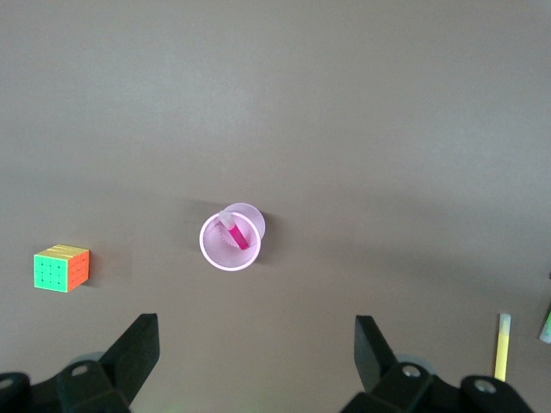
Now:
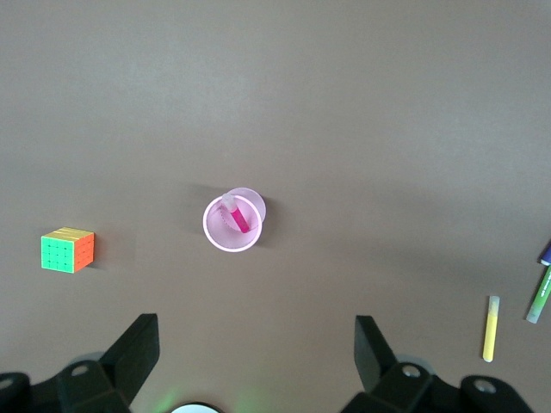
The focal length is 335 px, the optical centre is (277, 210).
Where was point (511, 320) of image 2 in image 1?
[524, 339]
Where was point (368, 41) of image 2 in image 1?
[368, 52]
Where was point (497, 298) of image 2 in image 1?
[508, 317]
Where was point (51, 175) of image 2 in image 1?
[45, 192]
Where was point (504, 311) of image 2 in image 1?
[516, 330]
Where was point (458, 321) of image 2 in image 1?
[467, 340]
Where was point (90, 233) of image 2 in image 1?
[85, 250]
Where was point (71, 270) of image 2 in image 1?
[65, 289]
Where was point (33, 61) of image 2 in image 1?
[27, 76]
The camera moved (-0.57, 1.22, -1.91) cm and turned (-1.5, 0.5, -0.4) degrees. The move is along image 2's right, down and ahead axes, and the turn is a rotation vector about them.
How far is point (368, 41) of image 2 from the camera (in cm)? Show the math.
Same point in image 1: (368, 52)
Lens distortion: small
Corrected for the turn = (368, 52) rotated by (1.5, -0.5, 0.4) degrees = (367, 42)
Parallax in x = 367 - 368 = -1 px, too small to triangulate
Depth ≈ 52.6 cm
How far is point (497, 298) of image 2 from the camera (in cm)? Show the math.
Same point in image 1: (508, 317)
Lens distortion: small
Corrected for the turn = (508, 317) rotated by (1.5, -0.5, 0.4) degrees = (501, 308)
Parallax in y = 308 - 298 = 10 px
Pixels from centre = 308 - 210 = 98 px
Depth = (focal length × move down - pixels from centre × move ahead) / parallax = (335 × 1.22 - 98 × (-1.91)) / 10 = (408.7 - (-187.18)) / 10 = 595.88 / 10 = 59.6 cm
